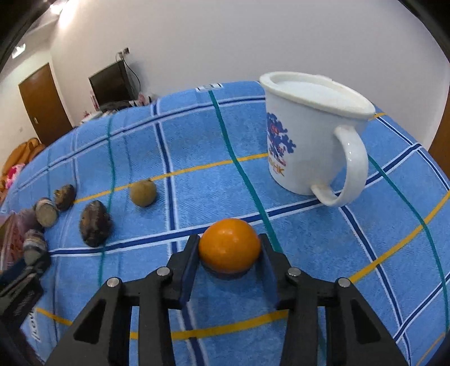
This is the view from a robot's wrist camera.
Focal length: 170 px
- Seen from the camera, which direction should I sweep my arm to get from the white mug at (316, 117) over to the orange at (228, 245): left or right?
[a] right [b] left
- b
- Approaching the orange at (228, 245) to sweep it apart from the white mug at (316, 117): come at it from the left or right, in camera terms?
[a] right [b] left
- a
